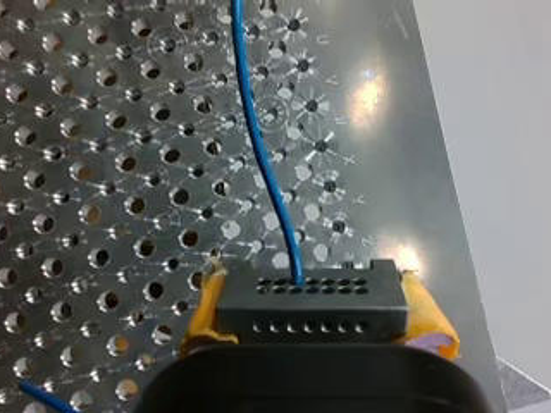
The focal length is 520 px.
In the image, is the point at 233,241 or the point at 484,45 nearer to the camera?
the point at 233,241

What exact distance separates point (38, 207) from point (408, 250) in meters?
0.172

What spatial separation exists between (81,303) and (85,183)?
0.177 feet

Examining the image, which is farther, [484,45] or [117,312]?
[484,45]

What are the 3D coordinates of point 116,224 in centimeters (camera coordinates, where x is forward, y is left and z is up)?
(23.9, 7.2, -0.8)

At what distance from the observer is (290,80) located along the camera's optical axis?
0.824 feet

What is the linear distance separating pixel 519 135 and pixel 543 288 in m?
0.081

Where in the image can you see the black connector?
[312,303]

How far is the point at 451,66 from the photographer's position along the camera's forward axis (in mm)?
265

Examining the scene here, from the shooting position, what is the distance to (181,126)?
246 millimetres

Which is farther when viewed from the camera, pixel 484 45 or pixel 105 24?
pixel 484 45

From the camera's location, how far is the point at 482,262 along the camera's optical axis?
26.2 cm

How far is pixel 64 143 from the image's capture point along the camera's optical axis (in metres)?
0.241

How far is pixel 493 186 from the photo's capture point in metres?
0.264

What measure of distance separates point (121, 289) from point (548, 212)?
0.217 metres

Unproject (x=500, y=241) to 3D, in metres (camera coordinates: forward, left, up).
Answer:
(0.263, -0.116, -0.018)

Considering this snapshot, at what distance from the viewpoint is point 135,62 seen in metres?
0.246

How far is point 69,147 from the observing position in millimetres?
241
